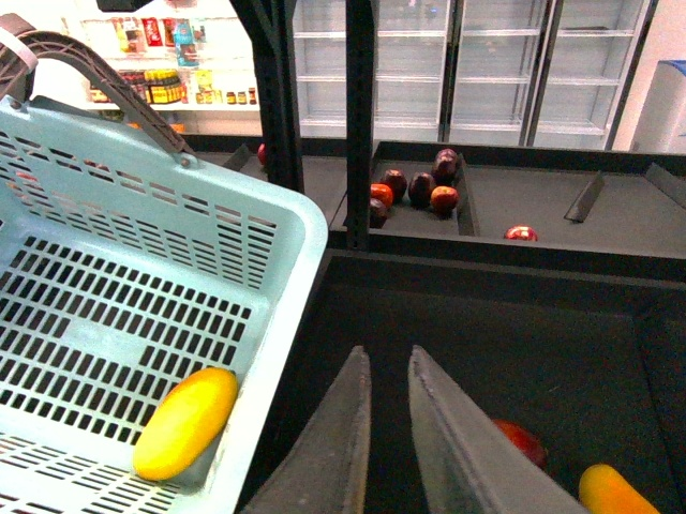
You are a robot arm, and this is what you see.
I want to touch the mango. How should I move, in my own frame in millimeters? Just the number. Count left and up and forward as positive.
+149, -244, +179
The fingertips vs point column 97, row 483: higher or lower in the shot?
higher
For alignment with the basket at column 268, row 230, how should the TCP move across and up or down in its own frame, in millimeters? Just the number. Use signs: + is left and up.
+74, -92
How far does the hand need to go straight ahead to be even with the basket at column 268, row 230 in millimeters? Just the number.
258
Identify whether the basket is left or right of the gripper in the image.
left
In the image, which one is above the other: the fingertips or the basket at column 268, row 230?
the basket at column 268, row 230
